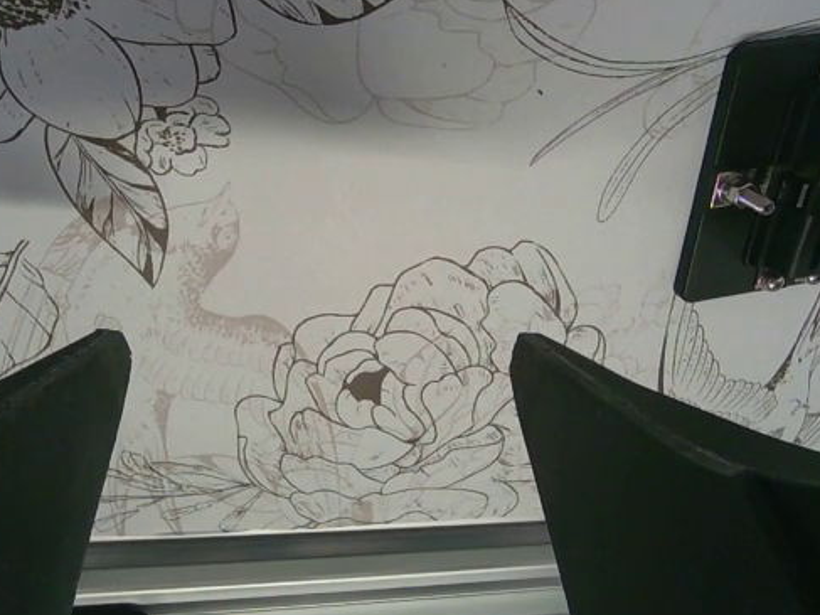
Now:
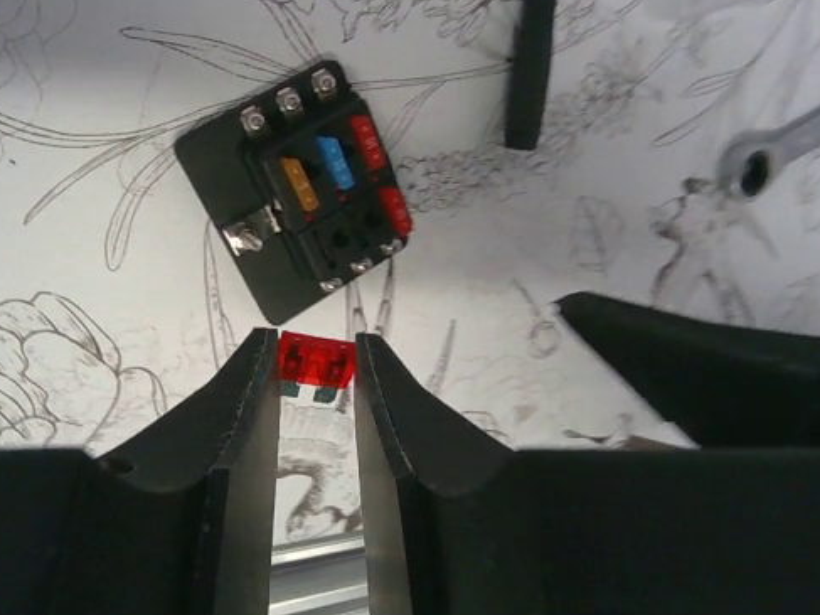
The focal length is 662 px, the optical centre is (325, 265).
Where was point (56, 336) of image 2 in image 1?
[523, 287]
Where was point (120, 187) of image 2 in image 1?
[640, 127]
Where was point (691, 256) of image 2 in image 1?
out of view
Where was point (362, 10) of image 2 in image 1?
out of view
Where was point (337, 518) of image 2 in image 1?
hidden
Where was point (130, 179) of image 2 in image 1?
[654, 118]
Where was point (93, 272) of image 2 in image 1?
[581, 221]
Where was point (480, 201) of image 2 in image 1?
out of view
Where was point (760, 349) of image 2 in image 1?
moved
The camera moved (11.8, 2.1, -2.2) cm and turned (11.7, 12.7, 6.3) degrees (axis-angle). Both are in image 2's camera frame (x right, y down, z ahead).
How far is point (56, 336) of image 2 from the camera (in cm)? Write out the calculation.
In image 1: (523, 287)
Lens distortion: small
Corrected for the turn = (523, 287) rotated by (-11.7, -12.7, -6.3) degrees = (382, 408)
Disparity in x = 382 - 56 = 326 px
Pixels from centre = 382 - 325 = 57 px
Depth = (focal length * move right - pixels from centre * move ahead) / disparity = (662 * 11.8 - 57 * (-2.2)) / 326 = (7811.6 - (-125.4)) / 326 = 7937 / 326 = 24.3 cm
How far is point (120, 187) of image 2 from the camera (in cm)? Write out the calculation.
In image 1: (640, 127)
Lens distortion: small
Corrected for the turn = (640, 127) rotated by (-11.7, -12.7, -6.3) degrees = (461, 246)
Disparity in x = 461 - 120 = 341 px
Pixels from centre = 461 - 325 = 136 px
Depth = (focal length * move right - pixels from centre * move ahead) / disparity = (662 * 11.8 - 136 * (-2.2)) / 341 = (7811.6 - (-299.2)) / 341 = 8110.8 / 341 = 23.8 cm
